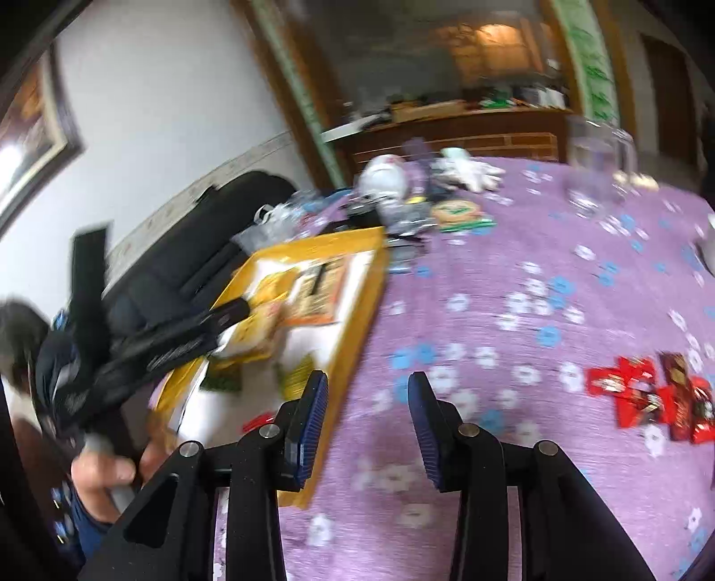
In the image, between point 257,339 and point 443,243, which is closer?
point 257,339

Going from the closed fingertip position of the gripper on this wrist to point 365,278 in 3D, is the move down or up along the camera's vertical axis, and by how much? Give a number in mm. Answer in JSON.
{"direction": "up", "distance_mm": 65}

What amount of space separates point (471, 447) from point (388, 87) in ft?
5.07

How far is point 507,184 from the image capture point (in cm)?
41.3

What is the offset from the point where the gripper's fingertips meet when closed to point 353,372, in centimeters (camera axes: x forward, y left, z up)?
(11.7, 1.1, -2.3)

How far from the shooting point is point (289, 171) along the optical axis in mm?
1627

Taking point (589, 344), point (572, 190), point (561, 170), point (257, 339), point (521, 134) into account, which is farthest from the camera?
point (521, 134)

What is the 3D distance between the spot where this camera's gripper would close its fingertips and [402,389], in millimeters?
79

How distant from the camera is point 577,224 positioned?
28.8 centimetres

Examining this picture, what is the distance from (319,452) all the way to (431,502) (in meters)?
0.09

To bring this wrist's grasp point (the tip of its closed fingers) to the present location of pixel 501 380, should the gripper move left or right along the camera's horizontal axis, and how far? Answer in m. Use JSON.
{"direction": "right", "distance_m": 0.106}

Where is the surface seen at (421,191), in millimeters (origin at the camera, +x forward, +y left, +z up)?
(497, -112, 226)

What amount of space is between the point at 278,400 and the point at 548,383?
0.24 meters

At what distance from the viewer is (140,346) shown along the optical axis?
0.355 ft

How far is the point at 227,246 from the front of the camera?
1.13 metres

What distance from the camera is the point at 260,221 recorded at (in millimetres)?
1226

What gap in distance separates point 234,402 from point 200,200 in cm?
130.5

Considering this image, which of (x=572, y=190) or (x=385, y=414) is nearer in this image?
(x=385, y=414)

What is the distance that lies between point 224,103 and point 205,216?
801 millimetres

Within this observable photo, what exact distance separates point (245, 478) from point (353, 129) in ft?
4.56

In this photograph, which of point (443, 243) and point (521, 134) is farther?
point (521, 134)

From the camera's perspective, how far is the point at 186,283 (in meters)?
0.99

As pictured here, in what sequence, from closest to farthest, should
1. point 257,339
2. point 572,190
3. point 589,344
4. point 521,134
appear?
point 589,344 < point 257,339 < point 572,190 < point 521,134

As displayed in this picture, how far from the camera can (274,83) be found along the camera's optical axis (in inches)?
44.25

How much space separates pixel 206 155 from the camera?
116.9 cm

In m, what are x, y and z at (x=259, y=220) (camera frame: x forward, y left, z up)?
(1.221, 0.510, 0.424)

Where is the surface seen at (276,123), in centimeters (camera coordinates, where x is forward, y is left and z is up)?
(146.5, 58.2, 122.3)
